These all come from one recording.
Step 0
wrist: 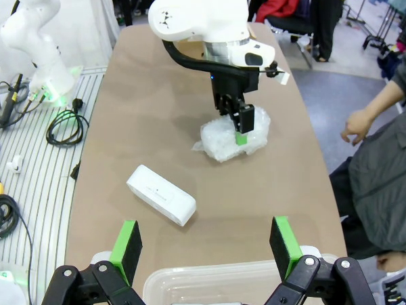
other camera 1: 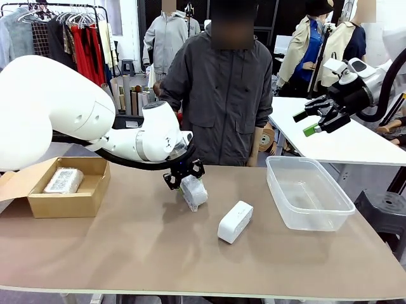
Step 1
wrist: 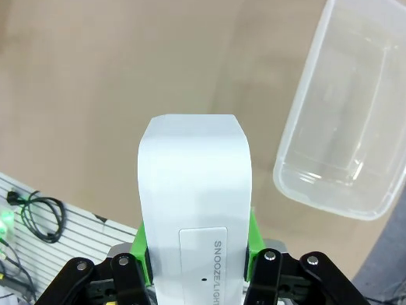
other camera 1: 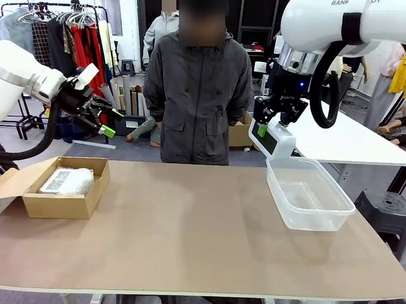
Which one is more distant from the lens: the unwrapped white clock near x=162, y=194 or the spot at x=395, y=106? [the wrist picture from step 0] the spot at x=395, y=106
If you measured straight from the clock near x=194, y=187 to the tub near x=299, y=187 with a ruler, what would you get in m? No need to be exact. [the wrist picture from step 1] 0.35 metres
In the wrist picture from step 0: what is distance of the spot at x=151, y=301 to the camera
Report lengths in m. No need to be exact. 0.33 metres
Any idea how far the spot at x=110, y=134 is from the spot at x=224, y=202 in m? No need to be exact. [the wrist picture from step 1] 0.42 metres
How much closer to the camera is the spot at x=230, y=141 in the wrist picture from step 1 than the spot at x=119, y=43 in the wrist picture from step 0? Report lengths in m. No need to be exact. 0.71 metres
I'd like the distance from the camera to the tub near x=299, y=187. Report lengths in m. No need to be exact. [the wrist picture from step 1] 0.42 metres
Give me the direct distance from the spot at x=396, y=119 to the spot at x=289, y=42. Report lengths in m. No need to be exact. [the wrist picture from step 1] 0.23 metres
